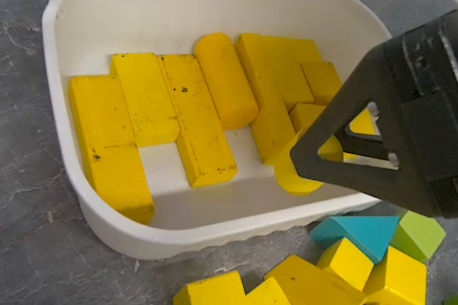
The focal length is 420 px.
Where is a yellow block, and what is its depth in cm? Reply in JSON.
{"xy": [206, 153], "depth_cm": 26.7}
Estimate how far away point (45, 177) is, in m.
0.241
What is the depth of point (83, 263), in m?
0.227
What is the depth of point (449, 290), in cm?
31.0
